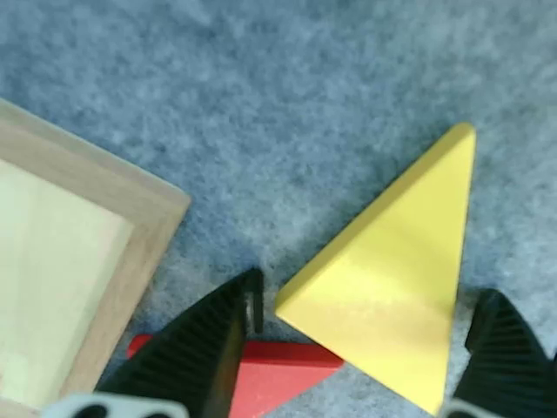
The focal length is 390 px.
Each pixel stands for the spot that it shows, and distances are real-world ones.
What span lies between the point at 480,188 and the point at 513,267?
0.027 m

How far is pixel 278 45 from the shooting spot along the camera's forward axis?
8.6cm

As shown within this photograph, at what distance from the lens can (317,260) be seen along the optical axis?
0.108 m

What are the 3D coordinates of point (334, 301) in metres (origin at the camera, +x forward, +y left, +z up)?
(0.109, -0.013, -0.026)

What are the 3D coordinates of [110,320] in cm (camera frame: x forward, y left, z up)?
(11.7, 5.3, -3.3)

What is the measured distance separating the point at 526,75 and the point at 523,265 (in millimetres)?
51

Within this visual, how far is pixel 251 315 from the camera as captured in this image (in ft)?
0.366

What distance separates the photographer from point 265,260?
11.4 centimetres

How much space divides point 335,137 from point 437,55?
0.092ft

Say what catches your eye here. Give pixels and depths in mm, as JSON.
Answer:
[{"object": "red triangle", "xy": [284, 365], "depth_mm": 121}, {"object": "yellow triangle", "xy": [392, 271], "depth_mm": 104}]

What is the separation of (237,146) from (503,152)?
0.064 metres

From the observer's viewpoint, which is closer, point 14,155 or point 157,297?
point 14,155

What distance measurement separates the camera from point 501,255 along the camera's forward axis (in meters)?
0.107

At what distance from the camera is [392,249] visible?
10.1 centimetres

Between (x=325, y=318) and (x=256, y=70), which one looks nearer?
(x=256, y=70)

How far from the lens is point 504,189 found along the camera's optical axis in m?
0.099

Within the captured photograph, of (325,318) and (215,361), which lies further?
(325,318)

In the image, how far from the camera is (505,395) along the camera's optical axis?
7.7cm
